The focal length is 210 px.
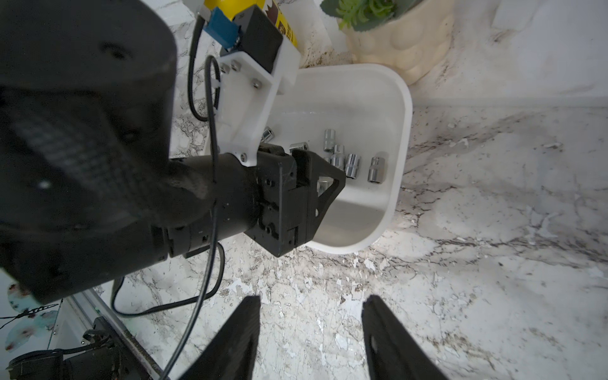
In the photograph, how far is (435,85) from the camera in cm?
21.4

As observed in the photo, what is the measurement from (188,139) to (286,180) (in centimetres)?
36.3

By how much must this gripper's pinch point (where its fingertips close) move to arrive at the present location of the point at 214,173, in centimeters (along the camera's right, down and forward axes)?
(-5.2, -5.9, 2.5)

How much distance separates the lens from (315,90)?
0.243 metres

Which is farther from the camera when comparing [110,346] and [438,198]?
[110,346]

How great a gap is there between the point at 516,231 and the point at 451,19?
17.2 centimetres

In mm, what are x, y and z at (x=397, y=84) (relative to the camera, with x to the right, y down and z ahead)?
(78, -81, 178)

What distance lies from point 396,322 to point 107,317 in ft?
1.992

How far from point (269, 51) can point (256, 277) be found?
250 mm

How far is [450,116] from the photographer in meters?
0.216

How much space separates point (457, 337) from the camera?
0.186 m

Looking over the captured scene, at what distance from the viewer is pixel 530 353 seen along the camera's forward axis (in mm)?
165

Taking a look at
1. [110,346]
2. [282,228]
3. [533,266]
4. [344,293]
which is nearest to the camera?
[282,228]

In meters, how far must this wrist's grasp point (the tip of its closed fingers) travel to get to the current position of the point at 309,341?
0.187

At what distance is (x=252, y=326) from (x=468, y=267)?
196 mm

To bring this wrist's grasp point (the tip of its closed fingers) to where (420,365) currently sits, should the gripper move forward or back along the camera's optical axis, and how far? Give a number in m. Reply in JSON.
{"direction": "back", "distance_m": 0.043}

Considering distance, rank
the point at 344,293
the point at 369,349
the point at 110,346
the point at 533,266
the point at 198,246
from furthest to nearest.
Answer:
the point at 110,346 → the point at 344,293 → the point at 533,266 → the point at 198,246 → the point at 369,349

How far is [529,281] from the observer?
17.2 cm

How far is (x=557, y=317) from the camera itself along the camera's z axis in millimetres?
162

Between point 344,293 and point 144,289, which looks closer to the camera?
point 344,293

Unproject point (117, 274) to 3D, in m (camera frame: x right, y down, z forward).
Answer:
(-0.083, 0.035, 0.094)

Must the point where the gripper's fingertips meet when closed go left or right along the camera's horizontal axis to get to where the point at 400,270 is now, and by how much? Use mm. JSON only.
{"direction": "right", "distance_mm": 95}

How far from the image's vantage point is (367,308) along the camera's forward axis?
0.277ft

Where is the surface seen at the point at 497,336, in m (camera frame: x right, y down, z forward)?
(0.159, 0.113, 0.175)

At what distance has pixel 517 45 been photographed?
0.188 metres

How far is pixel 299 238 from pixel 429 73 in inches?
8.06

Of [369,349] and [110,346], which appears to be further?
[110,346]
